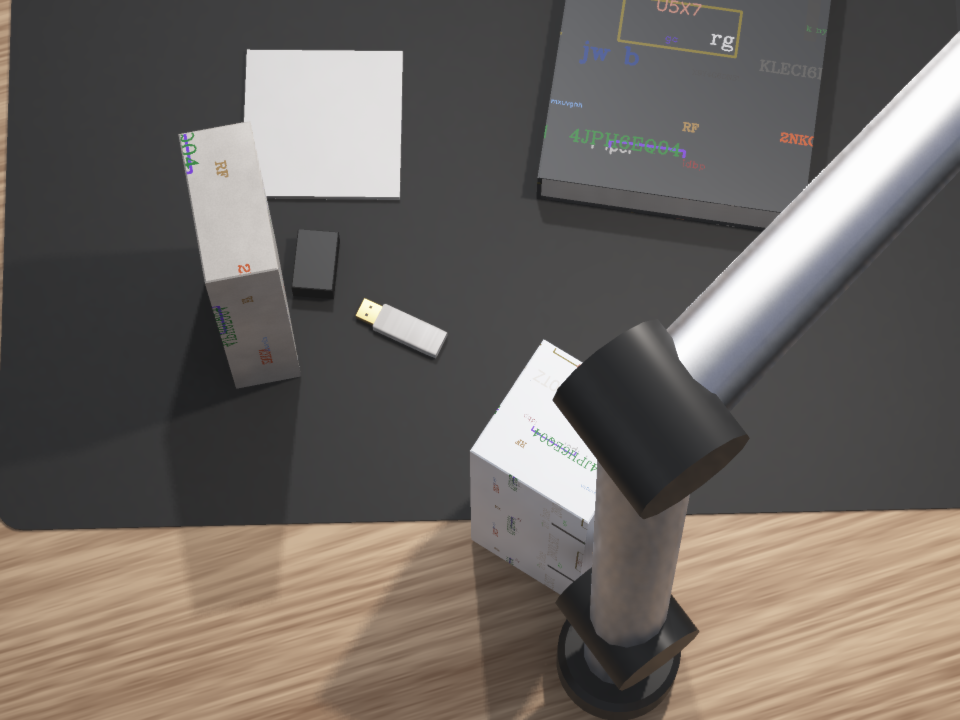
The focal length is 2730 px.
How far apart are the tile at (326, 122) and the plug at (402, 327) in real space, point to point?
Looks like 0.14 m.

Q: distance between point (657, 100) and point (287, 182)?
I'd say 0.22 m.

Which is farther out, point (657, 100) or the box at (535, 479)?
Point (657, 100) is the farther one.

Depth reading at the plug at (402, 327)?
The depth is 1.59 m.

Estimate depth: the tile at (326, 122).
Approximately 1.63 m.

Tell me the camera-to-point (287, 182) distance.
Close to 1.62 m.

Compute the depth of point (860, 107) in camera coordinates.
The camera is 1.64 m from point (860, 107).

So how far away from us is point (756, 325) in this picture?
1.04 m.

